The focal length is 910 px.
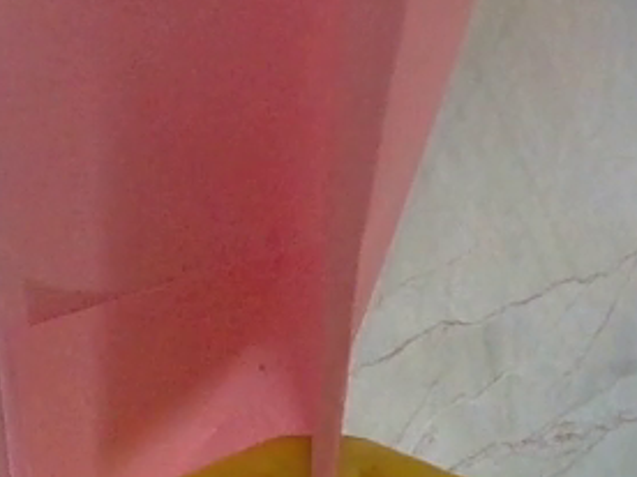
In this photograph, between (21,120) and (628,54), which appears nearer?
(21,120)

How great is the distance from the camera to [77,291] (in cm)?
9.0

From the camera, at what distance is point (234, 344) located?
0.11 meters

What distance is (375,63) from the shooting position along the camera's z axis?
120 mm

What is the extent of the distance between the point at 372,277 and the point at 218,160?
0.112 feet

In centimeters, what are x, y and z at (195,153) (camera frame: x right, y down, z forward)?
(-1.3, -0.9, 9.8)

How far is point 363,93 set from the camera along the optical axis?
0.12 m

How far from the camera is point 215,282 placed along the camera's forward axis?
103mm

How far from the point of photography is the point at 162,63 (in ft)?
0.31

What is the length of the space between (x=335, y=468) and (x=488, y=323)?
0.07 metres

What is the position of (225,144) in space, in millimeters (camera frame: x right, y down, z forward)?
(-10, -11, 101)

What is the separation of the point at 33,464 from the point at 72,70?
0.04 m

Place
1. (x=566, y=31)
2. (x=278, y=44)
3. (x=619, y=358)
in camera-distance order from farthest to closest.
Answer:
(x=619, y=358) > (x=566, y=31) > (x=278, y=44)

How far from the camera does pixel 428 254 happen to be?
136 millimetres

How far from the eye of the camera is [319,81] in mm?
110

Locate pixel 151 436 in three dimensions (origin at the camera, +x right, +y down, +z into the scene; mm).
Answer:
(-18, 21, 100)

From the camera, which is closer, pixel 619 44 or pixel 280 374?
pixel 280 374

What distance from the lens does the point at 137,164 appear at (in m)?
0.09

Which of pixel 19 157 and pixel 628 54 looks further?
pixel 628 54

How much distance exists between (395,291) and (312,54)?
39 mm

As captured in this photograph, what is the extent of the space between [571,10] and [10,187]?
0.11 metres

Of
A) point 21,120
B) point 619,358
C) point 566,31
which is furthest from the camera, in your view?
point 619,358

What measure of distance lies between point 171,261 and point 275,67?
0.03 meters
